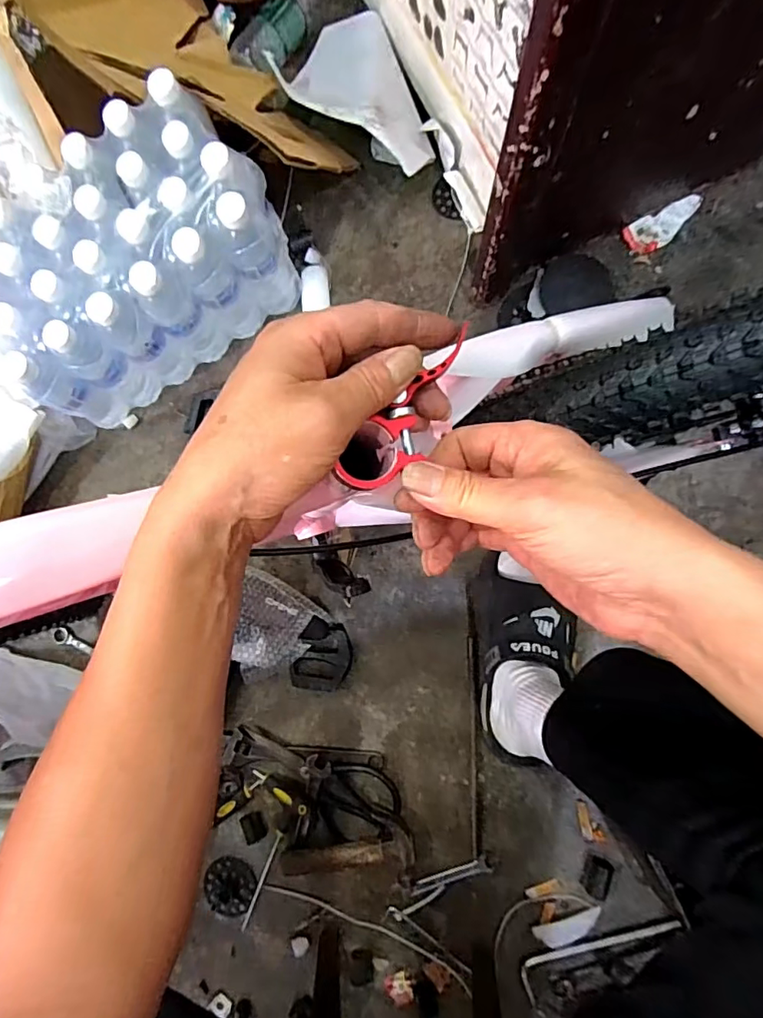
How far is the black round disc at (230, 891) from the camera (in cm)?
72.7
